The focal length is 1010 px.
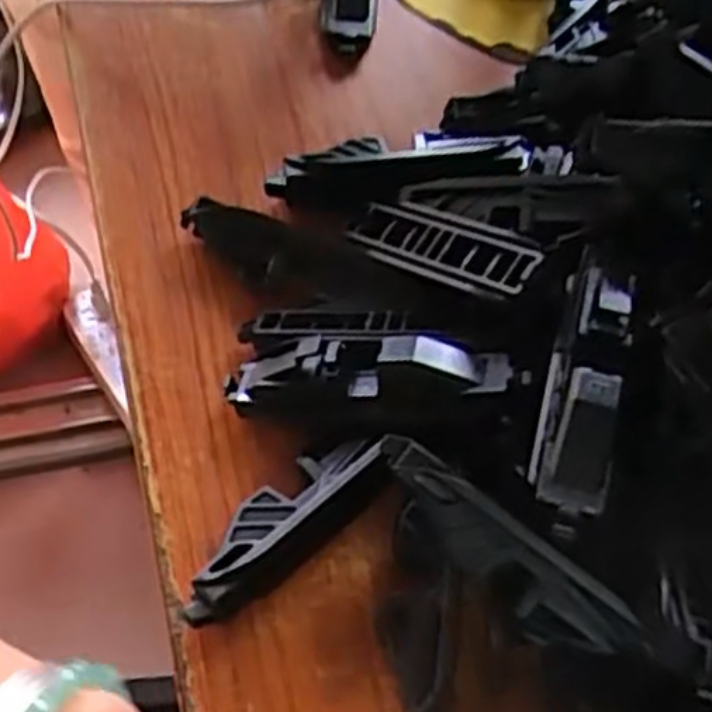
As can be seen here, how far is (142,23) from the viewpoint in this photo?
1.171 ft

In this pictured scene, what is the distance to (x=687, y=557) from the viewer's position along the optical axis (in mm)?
235

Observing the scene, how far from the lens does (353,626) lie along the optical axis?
10.33 inches

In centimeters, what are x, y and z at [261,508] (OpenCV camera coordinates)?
(-2.5, 4.0, 26.3)

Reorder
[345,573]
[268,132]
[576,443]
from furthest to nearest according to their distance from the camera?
[268,132]
[345,573]
[576,443]

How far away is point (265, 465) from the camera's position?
27.9 cm

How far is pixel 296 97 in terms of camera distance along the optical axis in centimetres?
35.9

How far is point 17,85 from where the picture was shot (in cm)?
100.6

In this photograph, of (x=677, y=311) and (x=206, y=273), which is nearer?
(x=677, y=311)

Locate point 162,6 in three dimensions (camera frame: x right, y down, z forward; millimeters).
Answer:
(-68, -123, 356)

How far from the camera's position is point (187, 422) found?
0.288 meters

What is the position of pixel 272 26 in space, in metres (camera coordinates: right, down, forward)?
(-0.031, -0.120, 0.373)

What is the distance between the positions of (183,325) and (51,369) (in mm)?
668

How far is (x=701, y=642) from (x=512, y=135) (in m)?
0.179

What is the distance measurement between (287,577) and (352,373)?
2.26 inches

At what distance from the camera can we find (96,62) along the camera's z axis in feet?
1.140

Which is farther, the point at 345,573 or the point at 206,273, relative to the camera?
the point at 206,273

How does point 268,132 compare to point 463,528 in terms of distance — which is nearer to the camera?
point 463,528

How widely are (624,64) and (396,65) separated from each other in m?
0.099

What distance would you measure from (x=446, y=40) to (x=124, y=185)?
132 millimetres

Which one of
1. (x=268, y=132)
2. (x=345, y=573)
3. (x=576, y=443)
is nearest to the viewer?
(x=576, y=443)

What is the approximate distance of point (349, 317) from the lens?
0.952 feet

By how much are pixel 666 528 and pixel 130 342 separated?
15.7 cm
